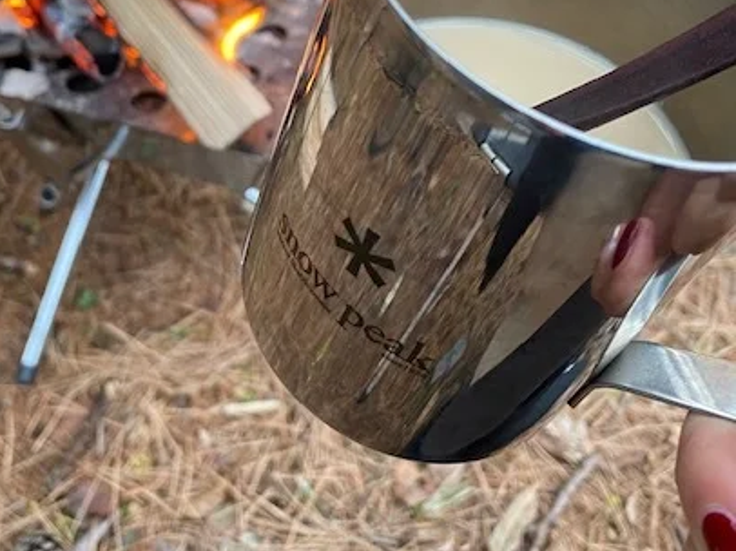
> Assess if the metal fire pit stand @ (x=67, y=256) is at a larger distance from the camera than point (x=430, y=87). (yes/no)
Yes.
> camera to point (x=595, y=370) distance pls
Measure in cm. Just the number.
70.2
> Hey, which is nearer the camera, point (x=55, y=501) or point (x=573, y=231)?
point (x=573, y=231)
